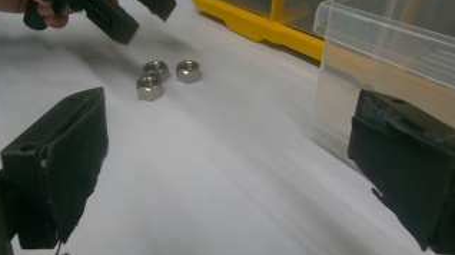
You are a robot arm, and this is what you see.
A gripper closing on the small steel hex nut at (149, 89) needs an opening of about 2.1 centimetres.
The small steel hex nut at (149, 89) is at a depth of 25.7 centimetres.
